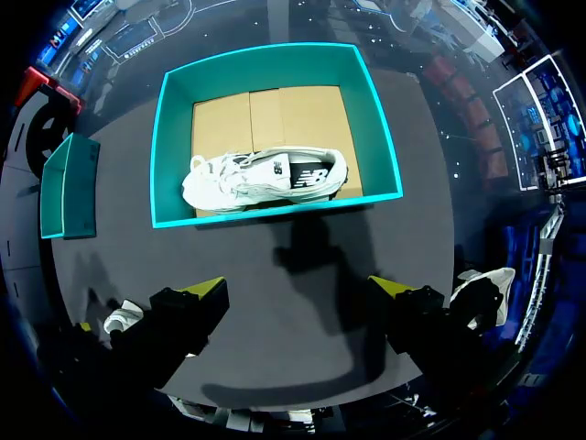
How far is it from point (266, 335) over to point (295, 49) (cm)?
58.3 centimetres
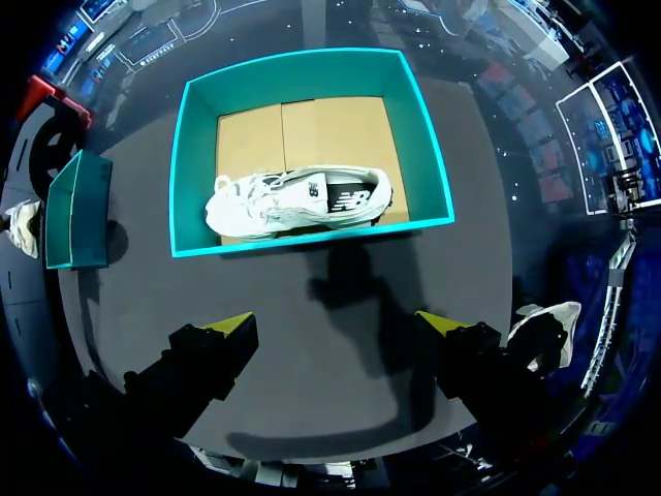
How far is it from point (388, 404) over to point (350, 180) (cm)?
46.8 centimetres
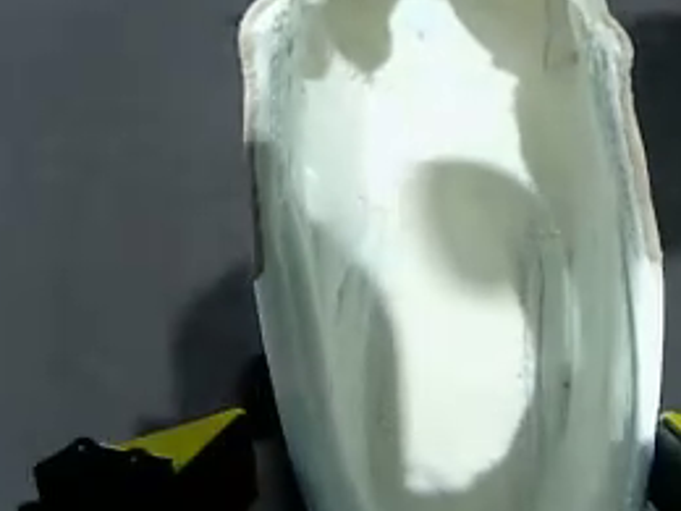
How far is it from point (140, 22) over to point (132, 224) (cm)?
8.0 centimetres
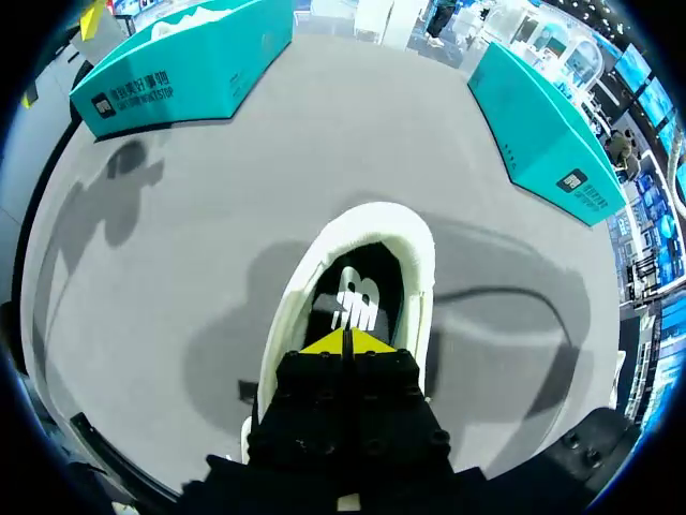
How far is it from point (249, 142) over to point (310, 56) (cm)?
25.2 centimetres
